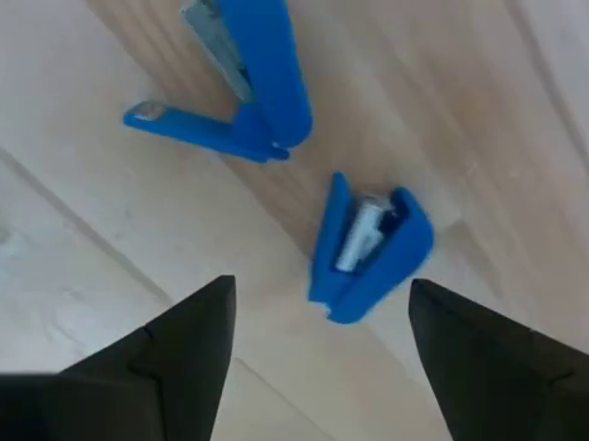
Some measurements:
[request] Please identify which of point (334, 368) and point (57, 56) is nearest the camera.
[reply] point (57, 56)
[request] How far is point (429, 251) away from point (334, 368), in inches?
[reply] 2.3 in
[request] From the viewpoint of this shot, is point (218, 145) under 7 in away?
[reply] yes
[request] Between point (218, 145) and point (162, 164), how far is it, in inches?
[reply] 0.9 in
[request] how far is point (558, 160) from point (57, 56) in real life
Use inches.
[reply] 5.1 in
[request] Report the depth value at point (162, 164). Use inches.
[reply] 4.3 in
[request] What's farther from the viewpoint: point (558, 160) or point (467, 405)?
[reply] point (558, 160)
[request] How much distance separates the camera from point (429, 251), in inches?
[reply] 4.5 in
